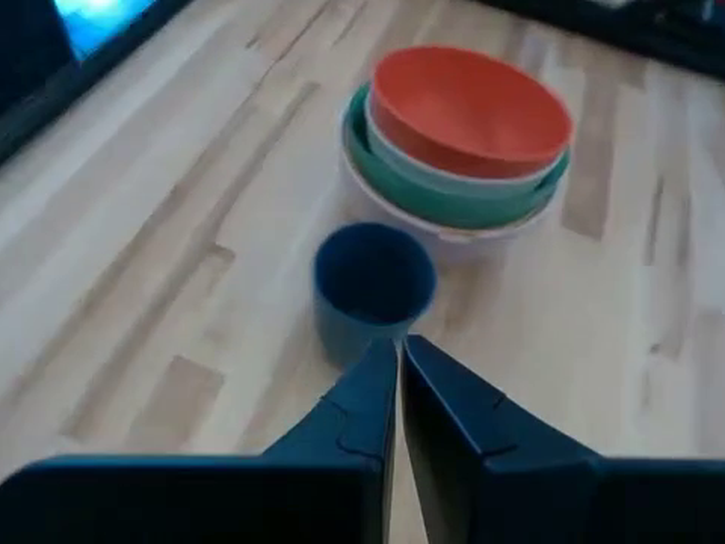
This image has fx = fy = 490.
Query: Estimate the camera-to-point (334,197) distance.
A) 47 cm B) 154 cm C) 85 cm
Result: A)
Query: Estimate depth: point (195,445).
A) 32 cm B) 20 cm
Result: A)
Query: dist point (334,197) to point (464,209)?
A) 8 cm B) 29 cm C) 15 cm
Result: C)
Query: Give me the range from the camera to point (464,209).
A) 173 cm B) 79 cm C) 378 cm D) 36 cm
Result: D)
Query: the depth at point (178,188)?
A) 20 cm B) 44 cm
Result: B)
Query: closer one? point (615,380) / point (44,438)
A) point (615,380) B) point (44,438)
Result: B)
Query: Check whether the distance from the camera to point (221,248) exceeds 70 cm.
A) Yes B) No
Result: B)
